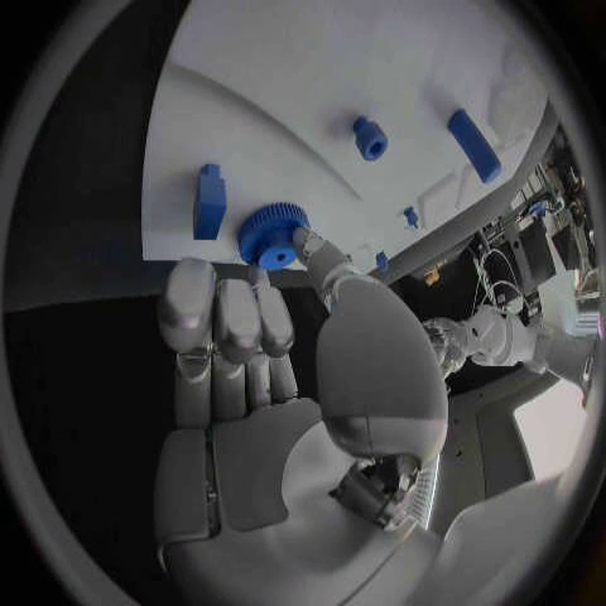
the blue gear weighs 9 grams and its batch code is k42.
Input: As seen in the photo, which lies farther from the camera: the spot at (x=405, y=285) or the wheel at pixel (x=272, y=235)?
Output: The spot at (x=405, y=285).
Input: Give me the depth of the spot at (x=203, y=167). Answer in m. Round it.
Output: 0.07 m.
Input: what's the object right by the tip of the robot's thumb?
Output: a blue gear
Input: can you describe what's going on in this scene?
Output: a grey robotic hand is reaching toward a white surface with several blue parts on it, and its thumb is by a round toothed one. another robot arm or hand is visible on the right, with cables and equipment in the background. the view is round with dark edges, like a fisheye lens.
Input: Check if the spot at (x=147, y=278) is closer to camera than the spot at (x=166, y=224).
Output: Nope.
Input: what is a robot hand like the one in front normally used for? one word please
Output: grasping
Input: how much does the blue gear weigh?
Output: 9 grams
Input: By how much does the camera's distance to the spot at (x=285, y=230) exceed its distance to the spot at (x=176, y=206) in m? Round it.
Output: 0.05 m.
